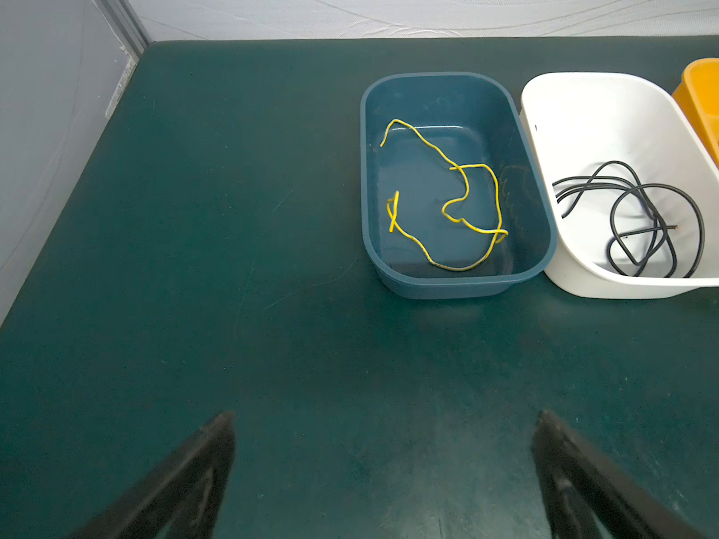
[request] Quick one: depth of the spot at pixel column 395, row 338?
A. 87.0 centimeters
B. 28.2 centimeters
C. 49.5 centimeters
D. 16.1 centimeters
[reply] B.
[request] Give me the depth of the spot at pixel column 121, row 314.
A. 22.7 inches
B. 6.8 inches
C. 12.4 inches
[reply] C.
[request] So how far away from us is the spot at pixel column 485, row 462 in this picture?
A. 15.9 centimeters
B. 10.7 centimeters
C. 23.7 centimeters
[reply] C.
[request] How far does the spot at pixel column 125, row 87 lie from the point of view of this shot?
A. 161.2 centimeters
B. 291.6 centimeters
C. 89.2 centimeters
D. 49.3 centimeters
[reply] D.
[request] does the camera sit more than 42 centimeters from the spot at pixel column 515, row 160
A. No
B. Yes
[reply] A.
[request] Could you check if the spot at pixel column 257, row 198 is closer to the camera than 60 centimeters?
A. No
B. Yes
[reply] B.
